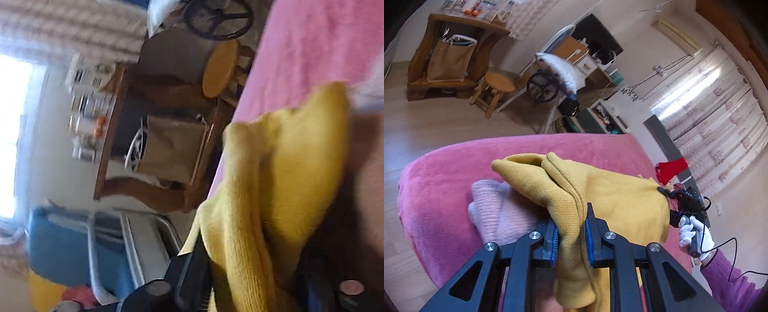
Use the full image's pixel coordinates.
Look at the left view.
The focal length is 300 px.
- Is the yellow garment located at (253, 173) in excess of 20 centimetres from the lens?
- nope
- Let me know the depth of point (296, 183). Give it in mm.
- 85 millimetres
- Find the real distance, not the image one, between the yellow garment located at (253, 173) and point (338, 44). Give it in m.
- 0.188 metres
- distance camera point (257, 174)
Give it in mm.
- 93 millimetres
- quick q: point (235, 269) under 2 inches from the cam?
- nope
